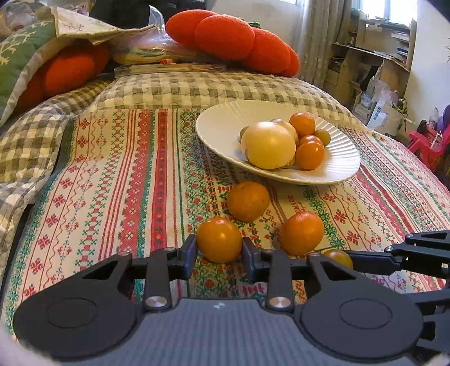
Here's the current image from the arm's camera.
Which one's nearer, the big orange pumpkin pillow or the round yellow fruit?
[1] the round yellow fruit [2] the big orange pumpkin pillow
1
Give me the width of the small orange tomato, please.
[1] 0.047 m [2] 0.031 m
2
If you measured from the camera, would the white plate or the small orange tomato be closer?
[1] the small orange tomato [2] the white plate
1
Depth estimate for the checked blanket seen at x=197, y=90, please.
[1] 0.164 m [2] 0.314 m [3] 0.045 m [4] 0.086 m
2
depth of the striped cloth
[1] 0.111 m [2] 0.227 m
2
